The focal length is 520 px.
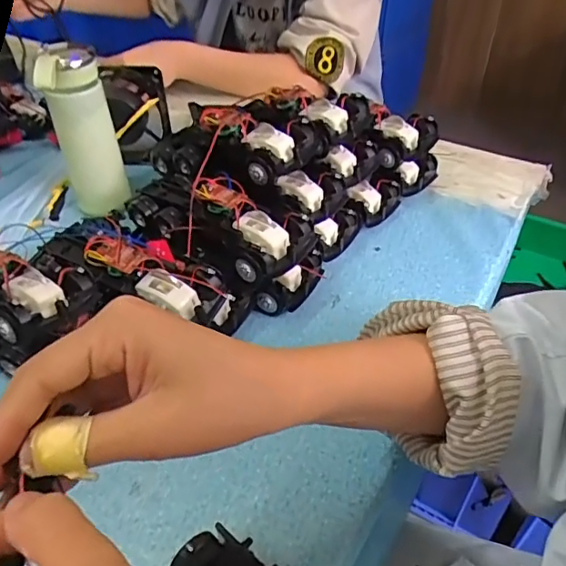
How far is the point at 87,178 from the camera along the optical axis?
0.60 meters

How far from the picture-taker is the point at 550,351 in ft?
1.03

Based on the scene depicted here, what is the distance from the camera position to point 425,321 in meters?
0.29

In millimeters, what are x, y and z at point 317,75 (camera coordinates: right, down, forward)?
(57, -346, 872)

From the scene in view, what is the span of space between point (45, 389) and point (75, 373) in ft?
0.04

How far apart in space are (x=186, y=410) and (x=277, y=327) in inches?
11.13

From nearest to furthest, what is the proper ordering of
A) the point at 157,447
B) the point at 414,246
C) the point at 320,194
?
1. the point at 157,447
2. the point at 320,194
3. the point at 414,246

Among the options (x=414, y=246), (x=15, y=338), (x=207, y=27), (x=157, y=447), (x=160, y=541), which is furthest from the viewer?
(x=207, y=27)

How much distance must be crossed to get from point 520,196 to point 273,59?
0.45m

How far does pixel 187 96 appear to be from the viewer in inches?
36.19

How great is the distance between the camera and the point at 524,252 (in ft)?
3.68

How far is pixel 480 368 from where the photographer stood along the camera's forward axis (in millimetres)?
279

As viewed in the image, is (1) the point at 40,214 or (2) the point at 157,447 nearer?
(2) the point at 157,447

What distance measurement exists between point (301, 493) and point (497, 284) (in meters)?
0.31

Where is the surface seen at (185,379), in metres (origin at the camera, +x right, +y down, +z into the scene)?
(-0.038, 0.038, 0.206)

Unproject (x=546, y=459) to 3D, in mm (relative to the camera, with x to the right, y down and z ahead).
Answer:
(156, 104, 311)

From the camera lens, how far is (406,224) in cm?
60.6

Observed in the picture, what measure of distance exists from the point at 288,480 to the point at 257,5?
964 mm

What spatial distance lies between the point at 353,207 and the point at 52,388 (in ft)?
1.39

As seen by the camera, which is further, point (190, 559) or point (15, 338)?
point (15, 338)

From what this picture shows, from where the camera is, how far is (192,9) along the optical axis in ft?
3.71

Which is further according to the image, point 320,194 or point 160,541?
point 320,194

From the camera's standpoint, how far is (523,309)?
0.33 m
